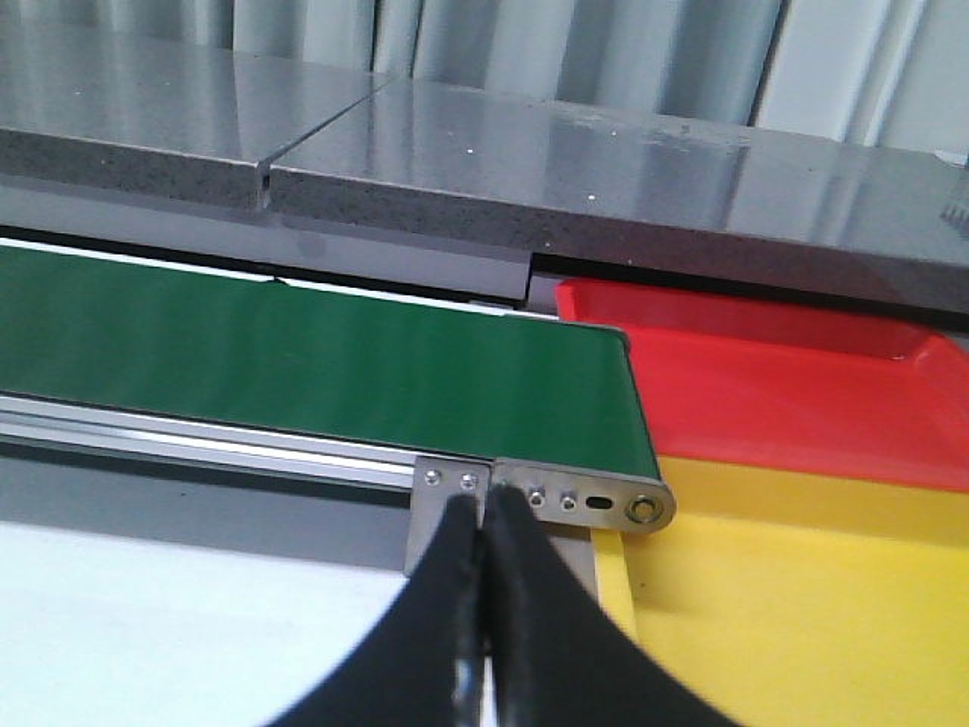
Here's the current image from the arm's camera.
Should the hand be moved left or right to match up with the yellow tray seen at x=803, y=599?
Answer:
right
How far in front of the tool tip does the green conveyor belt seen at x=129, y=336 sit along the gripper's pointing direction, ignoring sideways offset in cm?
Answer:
approx. 25.7 cm
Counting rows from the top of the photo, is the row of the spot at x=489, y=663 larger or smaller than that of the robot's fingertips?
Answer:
larger
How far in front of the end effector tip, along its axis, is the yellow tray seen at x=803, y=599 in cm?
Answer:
approx. 20.2 cm
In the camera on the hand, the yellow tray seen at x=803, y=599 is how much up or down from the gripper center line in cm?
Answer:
down 17.2 cm
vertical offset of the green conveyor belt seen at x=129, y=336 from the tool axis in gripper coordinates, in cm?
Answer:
down 5.8 cm
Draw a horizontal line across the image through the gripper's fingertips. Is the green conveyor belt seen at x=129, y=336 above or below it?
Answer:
above
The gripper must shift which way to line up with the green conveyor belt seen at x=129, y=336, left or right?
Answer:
left
